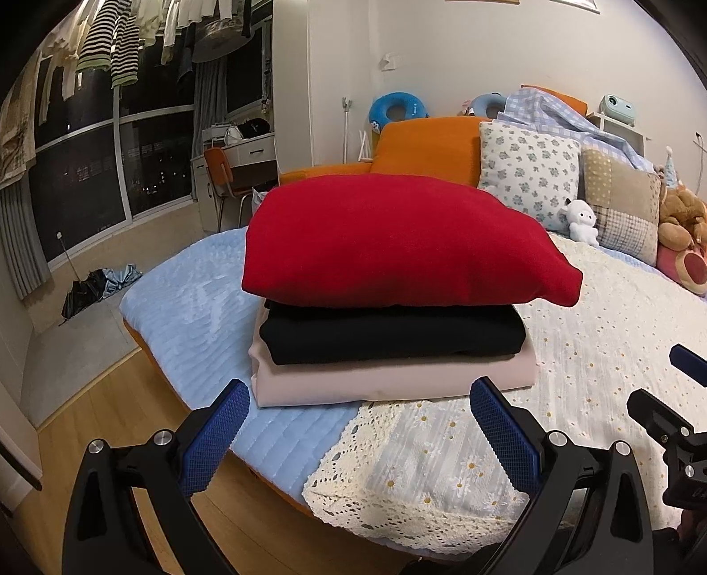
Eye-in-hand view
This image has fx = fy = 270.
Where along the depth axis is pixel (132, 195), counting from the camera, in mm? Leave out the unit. 1708
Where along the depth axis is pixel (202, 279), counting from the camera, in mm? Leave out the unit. 490
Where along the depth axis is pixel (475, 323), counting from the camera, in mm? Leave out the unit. 229
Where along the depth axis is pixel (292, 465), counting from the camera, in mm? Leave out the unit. 198
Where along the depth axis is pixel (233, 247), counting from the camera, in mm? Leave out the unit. 621
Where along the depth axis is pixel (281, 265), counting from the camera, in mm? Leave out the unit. 207
